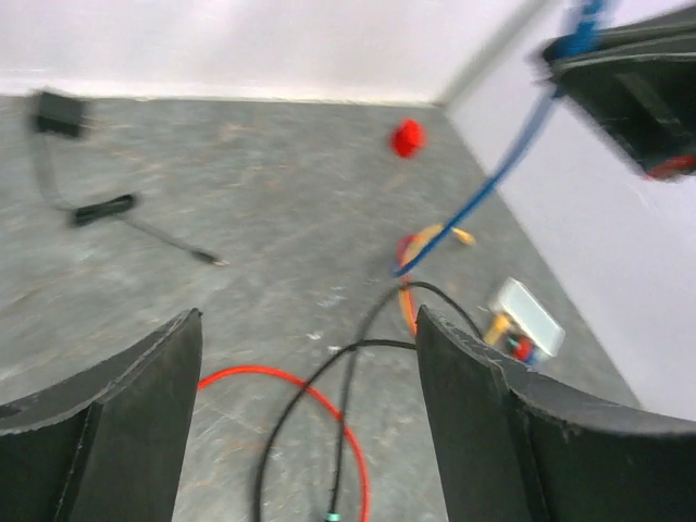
Prompt: Work out whether the point at (440, 365) or the point at (692, 419) is the more distant one.
Response: point at (692, 419)

Prompt: Distance from the point at (0, 372) to the point at (502, 405)? I need it in metres.
Response: 0.376

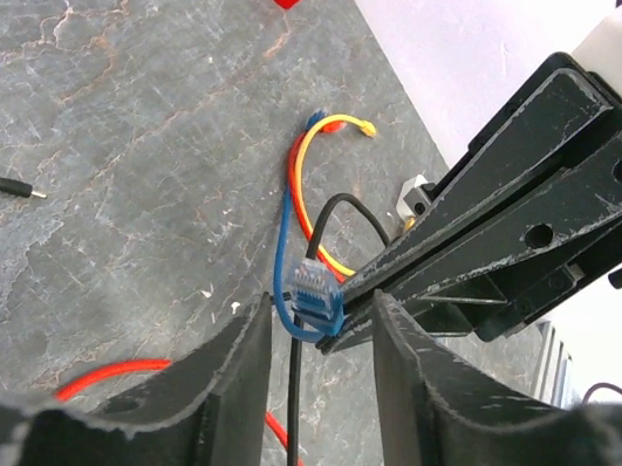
Prompt: Work out whether the point at (503, 358) or the point at (497, 416) is the more distant one.
Response: point at (503, 358)

Prompt: Distance from the point at (594, 80) to the point at (418, 379)? I need it in metres.
Response: 0.139

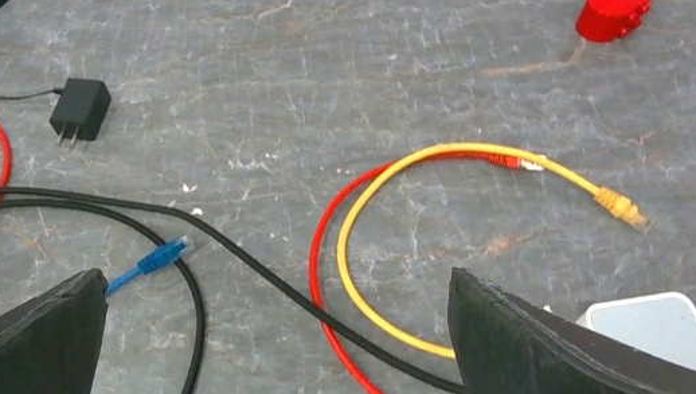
Prompt: Work out whether the point at (153, 250) or the point at (289, 119) is the more distant one.
Response: point at (289, 119)

Prompt: Distance from the point at (289, 119) to the point at (188, 335)? I need it in metres.
Response: 0.203

